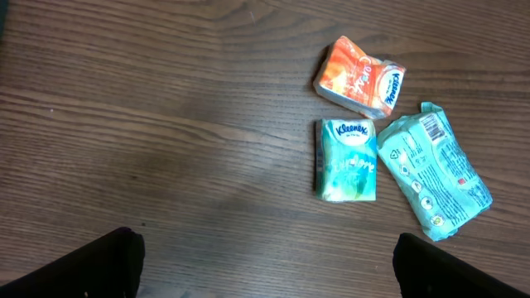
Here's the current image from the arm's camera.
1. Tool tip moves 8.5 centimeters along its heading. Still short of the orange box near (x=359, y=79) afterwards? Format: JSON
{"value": true}
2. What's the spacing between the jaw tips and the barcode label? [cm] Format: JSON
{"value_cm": 23.3}
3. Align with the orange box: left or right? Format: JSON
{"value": "right"}
